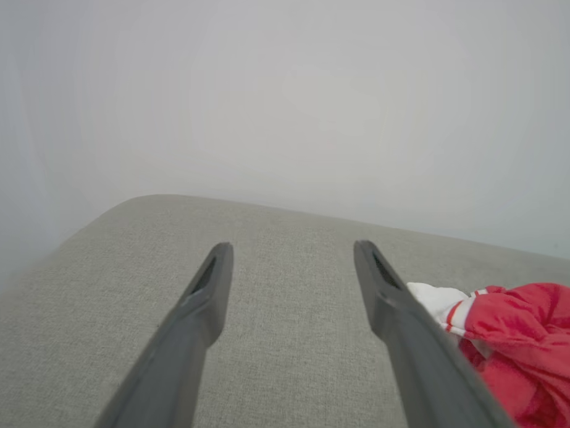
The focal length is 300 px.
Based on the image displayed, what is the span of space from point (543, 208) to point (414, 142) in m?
0.35

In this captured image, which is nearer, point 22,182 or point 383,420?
point 383,420

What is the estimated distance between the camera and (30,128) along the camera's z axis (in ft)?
1.99

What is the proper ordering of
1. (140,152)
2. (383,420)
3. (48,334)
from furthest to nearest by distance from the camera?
(140,152) > (48,334) > (383,420)

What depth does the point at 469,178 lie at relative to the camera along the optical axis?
24.30 inches

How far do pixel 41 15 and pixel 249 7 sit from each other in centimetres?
36.1

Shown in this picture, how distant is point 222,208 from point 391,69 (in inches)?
14.96

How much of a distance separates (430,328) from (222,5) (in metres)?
0.57

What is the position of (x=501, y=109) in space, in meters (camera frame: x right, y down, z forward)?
(0.411, -0.198, 0.545)

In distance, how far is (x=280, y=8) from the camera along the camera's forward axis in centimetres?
48.1

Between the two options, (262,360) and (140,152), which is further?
(140,152)

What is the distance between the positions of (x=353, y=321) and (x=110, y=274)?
261mm

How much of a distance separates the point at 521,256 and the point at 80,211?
0.85 m

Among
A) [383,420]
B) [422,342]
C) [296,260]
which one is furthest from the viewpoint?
[296,260]

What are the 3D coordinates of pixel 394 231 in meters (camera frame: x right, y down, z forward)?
(0.160, 0.025, 0.440)

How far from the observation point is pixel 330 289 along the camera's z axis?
1.070 feet

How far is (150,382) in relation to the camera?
2.29 inches

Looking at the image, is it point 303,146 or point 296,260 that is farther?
point 303,146

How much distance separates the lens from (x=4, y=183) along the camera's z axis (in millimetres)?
607

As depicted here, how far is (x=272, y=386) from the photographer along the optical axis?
24.2 centimetres

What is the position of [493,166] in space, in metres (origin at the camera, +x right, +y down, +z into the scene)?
(0.431, -0.098, 0.602)

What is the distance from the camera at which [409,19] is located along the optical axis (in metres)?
0.48

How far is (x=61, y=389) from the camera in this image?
234mm
